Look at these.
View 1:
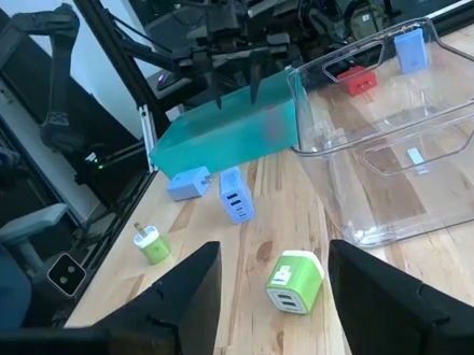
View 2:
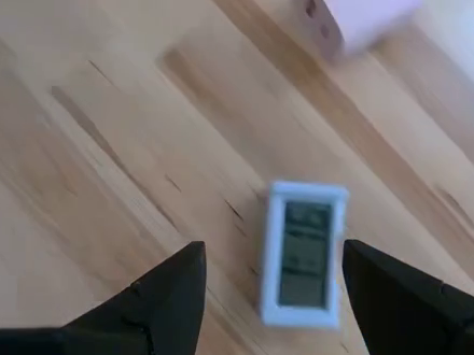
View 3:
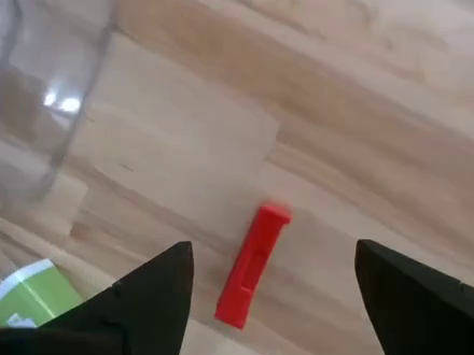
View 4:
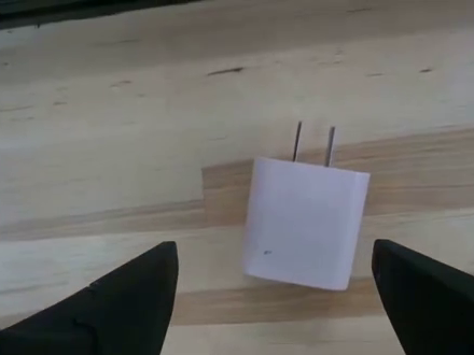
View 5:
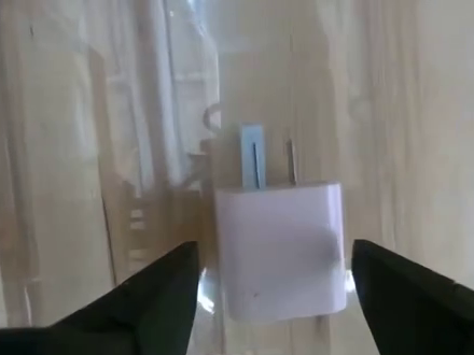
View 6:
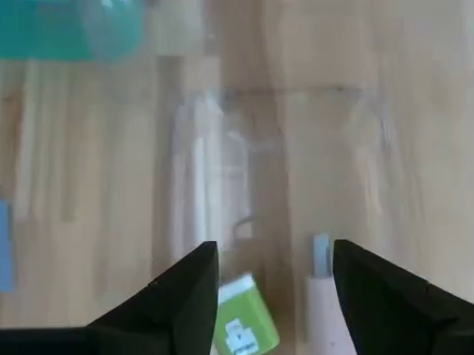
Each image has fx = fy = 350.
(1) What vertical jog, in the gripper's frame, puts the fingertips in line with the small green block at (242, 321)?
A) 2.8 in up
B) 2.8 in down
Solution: B
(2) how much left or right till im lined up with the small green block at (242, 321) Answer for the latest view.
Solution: 0.5 in to the left.
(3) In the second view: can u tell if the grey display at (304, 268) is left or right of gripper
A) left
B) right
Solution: B
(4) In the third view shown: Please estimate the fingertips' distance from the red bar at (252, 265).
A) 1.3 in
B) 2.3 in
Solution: B
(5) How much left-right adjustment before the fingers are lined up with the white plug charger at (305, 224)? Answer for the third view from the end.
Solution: 0.4 in to the right.
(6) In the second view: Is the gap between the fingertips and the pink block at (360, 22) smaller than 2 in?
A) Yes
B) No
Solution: B
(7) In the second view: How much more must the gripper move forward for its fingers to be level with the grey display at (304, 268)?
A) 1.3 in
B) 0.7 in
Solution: A
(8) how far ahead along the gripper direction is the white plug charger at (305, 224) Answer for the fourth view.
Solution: 0.7 in.
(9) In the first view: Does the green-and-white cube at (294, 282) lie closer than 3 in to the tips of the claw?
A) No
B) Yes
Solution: A
